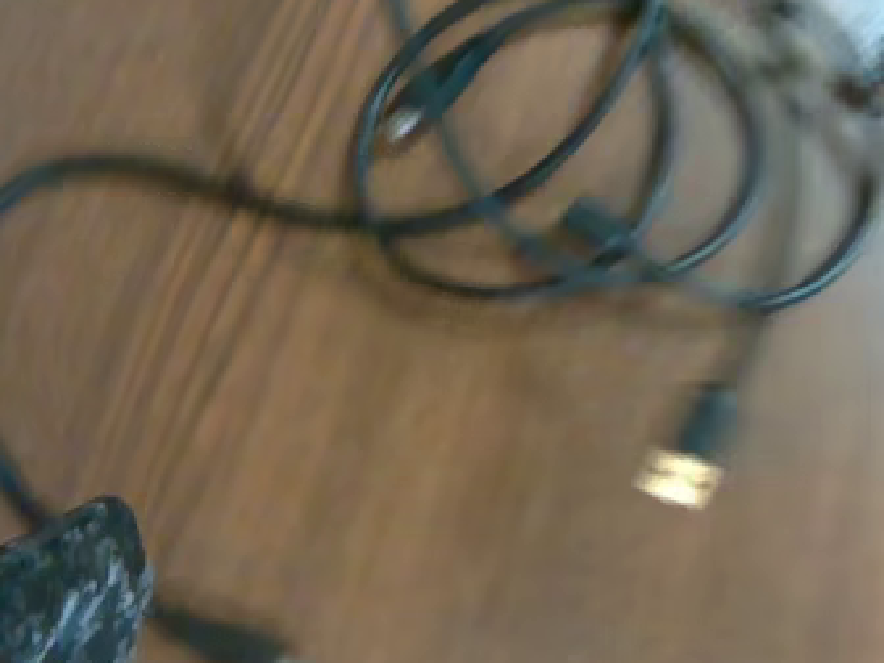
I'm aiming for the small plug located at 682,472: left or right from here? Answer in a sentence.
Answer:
Measured against the claw, the small plug located at 682,472 lies right.
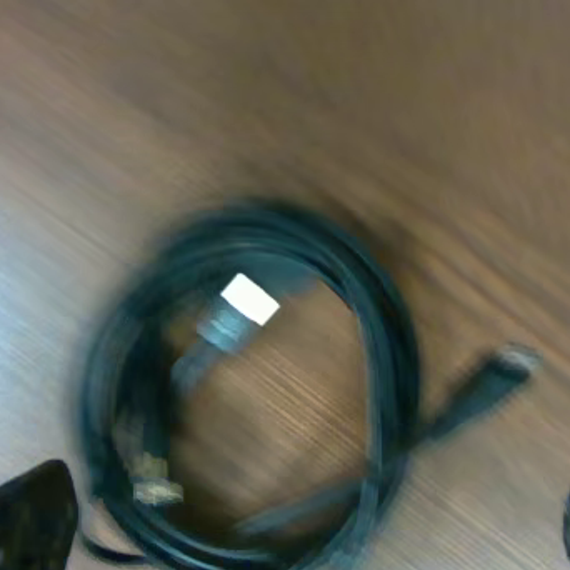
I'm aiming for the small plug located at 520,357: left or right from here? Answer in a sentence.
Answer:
Measured against the claw, the small plug located at 520,357 lies right.
